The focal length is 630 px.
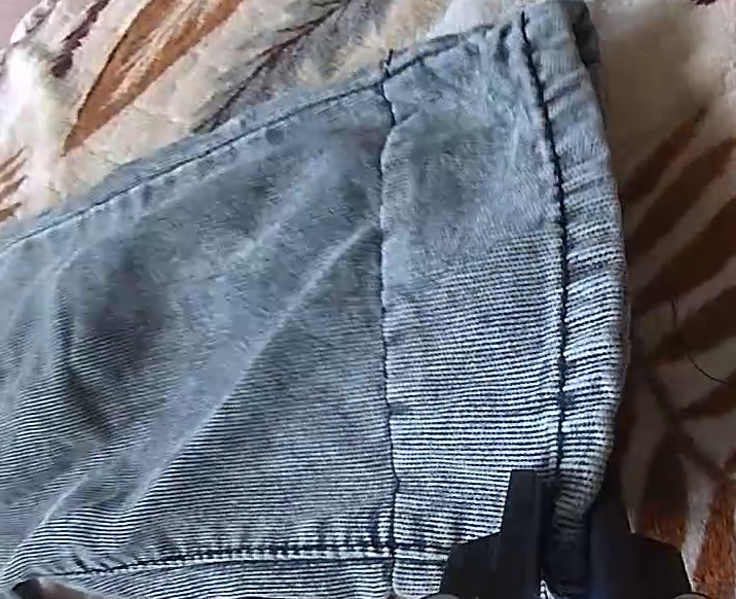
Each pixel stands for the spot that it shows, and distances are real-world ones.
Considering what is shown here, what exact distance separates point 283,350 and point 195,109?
0.459ft

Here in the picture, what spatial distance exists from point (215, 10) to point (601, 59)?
0.209m

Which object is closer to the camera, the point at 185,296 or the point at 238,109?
the point at 185,296

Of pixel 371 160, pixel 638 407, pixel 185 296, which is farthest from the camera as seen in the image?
pixel 185 296

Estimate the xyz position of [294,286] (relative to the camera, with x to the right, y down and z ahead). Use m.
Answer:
(-0.022, -0.004, 0.188)

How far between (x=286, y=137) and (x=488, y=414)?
0.403ft

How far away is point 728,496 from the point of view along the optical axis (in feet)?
0.406

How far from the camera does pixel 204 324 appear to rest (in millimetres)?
203

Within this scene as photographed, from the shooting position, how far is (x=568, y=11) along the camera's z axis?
0.561ft

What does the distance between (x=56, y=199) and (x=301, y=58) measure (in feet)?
0.505

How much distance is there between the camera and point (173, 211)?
22.8 cm

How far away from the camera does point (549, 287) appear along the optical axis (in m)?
0.142

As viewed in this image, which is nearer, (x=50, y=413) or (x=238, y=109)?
(x=50, y=413)

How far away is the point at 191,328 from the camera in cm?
20.5

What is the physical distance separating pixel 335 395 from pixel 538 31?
4.69 inches

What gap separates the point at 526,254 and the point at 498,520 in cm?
6.4

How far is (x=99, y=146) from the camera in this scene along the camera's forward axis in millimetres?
299

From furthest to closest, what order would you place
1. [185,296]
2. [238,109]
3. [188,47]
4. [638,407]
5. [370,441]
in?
[188,47] → [238,109] → [185,296] → [370,441] → [638,407]

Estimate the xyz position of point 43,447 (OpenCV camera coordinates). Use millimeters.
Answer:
(-129, 53, 215)

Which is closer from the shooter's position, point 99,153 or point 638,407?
point 638,407

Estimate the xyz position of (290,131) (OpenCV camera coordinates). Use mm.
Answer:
(-29, -58, 215)

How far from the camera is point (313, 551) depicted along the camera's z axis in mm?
160

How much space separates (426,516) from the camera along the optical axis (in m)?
0.148
